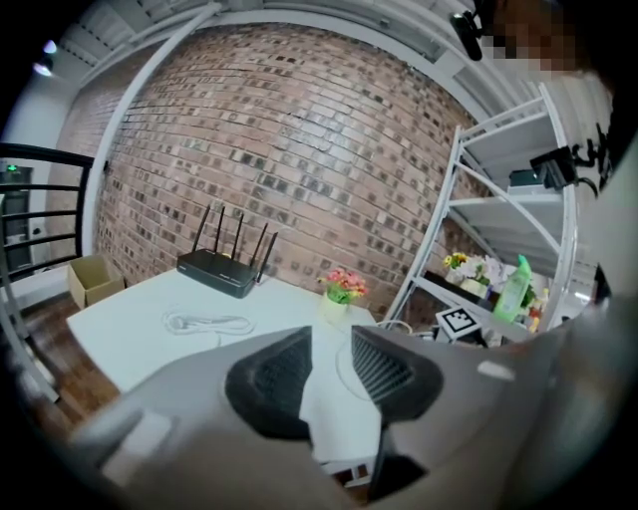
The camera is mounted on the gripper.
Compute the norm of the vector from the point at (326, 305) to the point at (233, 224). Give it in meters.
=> Approximately 0.508 m.
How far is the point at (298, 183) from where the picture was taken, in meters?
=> Approximately 0.588 m.
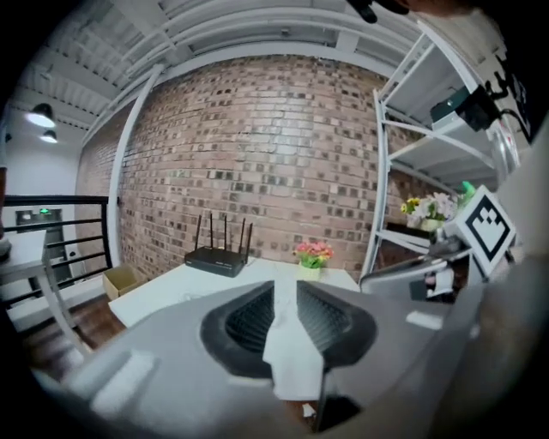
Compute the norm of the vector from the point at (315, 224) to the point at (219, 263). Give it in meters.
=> Approximately 0.495 m.
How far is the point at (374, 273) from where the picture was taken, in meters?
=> Approximately 0.125 m.
